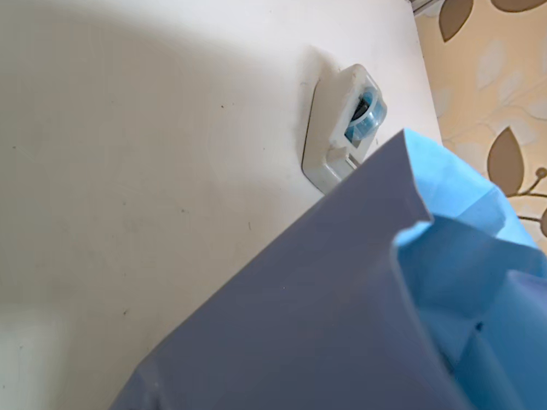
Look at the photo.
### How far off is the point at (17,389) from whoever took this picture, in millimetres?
That's 167 mm.

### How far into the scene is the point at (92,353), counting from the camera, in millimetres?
It's about 191 mm away.

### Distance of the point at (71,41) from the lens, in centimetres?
Depth: 22.3 cm.

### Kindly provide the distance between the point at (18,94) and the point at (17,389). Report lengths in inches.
Around 5.3 in.

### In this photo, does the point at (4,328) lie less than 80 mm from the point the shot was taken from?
No.

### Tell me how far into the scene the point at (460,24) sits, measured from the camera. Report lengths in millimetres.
It's 678 mm away.

